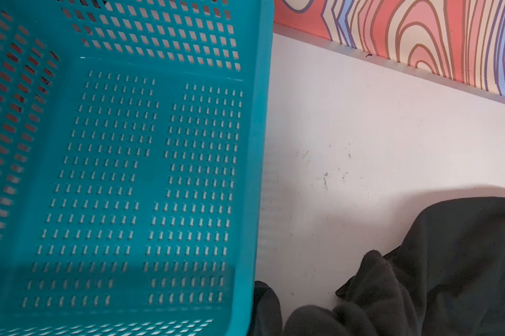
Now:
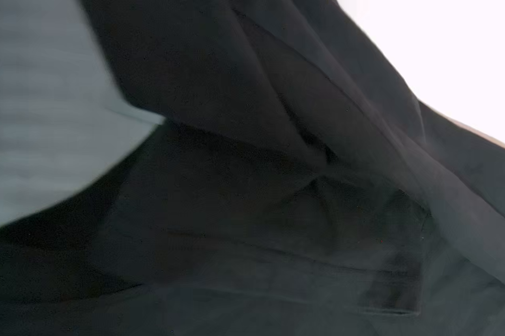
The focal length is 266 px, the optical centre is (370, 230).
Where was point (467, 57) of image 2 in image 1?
[448, 149]
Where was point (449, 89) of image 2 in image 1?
[438, 165]
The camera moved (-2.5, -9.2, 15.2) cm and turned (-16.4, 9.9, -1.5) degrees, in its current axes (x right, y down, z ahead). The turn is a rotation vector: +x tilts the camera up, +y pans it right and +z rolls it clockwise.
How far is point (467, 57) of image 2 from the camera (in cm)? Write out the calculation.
Same point in image 1: (448, 149)
Lens distortion: small, but non-square pixels can throw off triangulation
Depth ≈ 22.5 cm
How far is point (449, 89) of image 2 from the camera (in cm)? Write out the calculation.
Same point in image 1: (438, 165)
Lens distortion: small, but non-square pixels can throw off triangulation
Depth ≈ 21.7 cm
